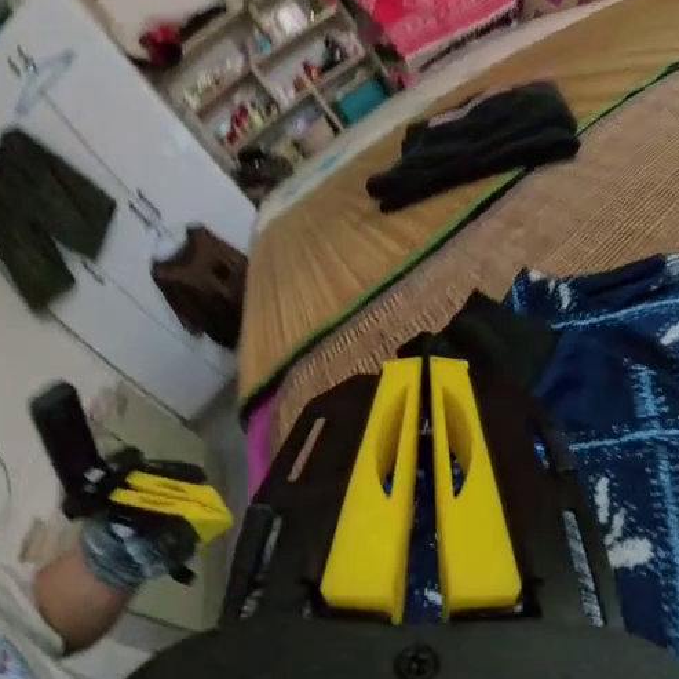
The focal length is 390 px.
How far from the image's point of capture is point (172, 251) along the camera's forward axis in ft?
7.17

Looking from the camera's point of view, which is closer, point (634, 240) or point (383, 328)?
point (634, 240)

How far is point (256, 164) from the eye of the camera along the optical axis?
2.05 meters

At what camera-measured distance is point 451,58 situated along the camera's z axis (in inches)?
75.94

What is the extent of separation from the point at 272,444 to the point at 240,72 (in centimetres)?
260.1

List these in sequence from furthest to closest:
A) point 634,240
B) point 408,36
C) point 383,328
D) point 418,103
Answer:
point 408,36
point 418,103
point 383,328
point 634,240

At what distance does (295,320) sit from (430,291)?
23.7 cm

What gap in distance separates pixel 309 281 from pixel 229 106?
2.35 metres

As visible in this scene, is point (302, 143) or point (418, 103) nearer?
point (418, 103)

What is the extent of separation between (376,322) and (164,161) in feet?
6.84

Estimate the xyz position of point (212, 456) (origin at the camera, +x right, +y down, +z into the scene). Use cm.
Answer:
(-73.2, 63.8, 212.3)

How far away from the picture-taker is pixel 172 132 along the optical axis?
191.4 cm

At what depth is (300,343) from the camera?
506 millimetres

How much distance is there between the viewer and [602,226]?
0.29m

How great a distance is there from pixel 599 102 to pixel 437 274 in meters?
0.41

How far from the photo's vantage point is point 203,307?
7.637 feet

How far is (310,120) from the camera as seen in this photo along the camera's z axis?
7.901ft

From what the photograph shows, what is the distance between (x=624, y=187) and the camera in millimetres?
300

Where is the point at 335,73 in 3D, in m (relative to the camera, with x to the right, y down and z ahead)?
(-0.105, -1.710, 2.237)

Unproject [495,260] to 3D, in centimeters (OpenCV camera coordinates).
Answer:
(15.3, -8.1, 36.5)

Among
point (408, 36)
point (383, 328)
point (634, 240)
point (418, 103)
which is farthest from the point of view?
point (408, 36)

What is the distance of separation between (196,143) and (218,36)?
93.1 centimetres
